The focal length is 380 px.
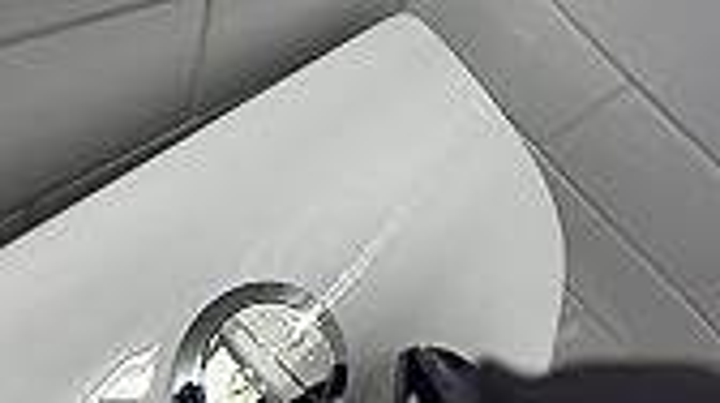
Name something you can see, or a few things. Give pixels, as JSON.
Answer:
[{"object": "round chrome flush button", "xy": [263, 353]}]

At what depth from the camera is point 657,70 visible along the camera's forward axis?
22.7 cm

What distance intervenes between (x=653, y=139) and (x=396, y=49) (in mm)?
183

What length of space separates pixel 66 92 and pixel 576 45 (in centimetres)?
29.8

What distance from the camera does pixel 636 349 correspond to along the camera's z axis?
1.108ft

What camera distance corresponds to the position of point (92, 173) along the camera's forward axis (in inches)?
9.05

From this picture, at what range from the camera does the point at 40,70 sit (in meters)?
0.16

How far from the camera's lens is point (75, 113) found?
0.621 ft

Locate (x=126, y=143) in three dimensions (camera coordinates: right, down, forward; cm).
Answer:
(-13.9, -4.2, 23.3)

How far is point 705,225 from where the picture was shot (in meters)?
0.25

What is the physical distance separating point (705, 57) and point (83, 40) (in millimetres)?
311

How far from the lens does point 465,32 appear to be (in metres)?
0.30

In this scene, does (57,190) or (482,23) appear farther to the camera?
(482,23)

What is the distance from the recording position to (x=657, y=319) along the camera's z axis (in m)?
0.31

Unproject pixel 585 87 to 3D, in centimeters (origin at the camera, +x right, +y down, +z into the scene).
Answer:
(15.9, -8.6, 26.4)

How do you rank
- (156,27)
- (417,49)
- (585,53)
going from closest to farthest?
(156,27) → (585,53) → (417,49)

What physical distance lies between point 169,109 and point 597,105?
0.28 m

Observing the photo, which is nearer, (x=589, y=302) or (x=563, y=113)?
(x=563, y=113)
